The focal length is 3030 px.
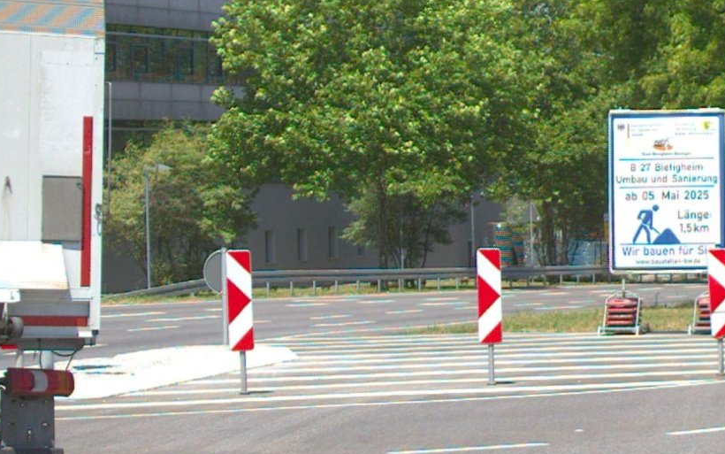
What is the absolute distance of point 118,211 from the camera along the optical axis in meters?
13.9

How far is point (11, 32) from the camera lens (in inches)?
538

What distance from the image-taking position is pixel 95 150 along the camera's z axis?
13859mm

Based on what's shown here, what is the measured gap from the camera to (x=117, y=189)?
13.9 m

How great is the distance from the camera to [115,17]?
45.6ft

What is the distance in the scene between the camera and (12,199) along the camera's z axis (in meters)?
13.7

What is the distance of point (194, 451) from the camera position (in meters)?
21.4

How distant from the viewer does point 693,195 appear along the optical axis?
50983 mm

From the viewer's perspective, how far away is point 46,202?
13777mm
